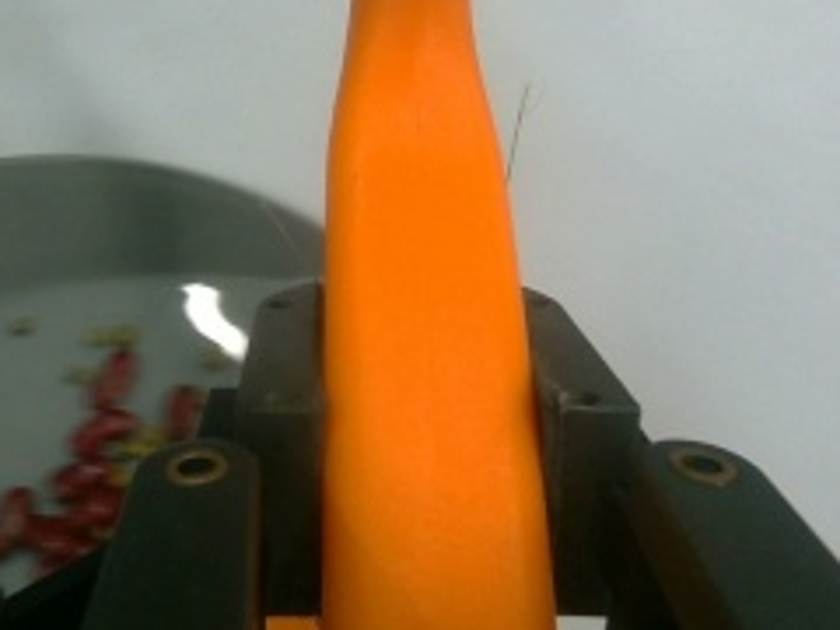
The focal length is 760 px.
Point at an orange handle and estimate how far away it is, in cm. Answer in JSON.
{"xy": [435, 610], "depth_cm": 7.0}
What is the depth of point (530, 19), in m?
0.272
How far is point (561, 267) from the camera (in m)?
0.215
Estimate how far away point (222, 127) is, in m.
0.243
